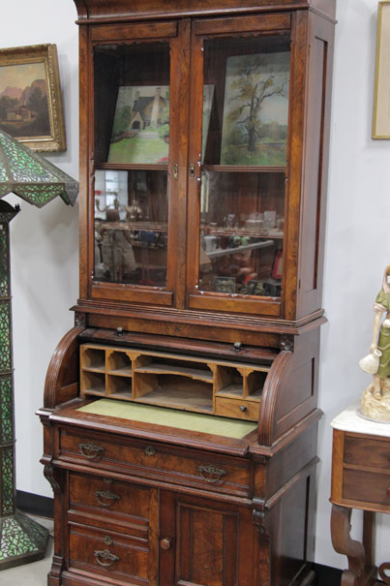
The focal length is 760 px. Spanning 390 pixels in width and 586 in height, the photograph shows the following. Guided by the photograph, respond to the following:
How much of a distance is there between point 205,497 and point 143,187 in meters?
1.23

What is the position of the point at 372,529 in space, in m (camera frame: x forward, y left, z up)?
(3.04, -0.71, -0.95)

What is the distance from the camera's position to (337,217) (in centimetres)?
304

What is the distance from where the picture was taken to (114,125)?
10.1 ft

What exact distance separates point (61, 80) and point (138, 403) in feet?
5.12

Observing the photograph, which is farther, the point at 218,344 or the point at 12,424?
the point at 12,424

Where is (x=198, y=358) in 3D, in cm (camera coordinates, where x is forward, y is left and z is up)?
(297, -2, -26)

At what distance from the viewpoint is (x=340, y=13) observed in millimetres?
2931

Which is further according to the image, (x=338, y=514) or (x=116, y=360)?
(x=116, y=360)

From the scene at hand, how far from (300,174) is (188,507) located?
51.3 inches

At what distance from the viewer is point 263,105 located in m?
2.77

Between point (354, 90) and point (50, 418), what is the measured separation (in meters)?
1.77

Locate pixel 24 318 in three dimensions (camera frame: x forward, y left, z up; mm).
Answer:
(3865, 867, -128)

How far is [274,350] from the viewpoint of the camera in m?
2.84

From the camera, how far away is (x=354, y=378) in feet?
10.1

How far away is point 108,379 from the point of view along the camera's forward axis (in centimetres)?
319

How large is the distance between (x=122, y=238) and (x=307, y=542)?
148 centimetres

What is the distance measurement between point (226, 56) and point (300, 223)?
0.68 meters

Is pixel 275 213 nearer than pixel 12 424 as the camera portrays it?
Yes

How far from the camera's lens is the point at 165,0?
2840 mm

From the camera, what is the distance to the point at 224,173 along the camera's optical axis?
2857 millimetres
